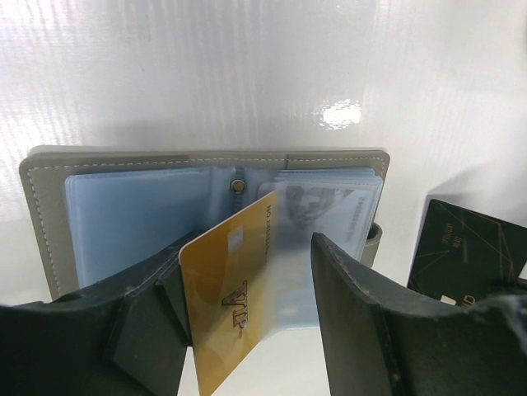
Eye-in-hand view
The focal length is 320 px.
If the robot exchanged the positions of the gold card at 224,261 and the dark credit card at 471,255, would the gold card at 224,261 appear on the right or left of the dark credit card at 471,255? right
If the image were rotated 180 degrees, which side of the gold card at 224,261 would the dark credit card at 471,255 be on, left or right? left
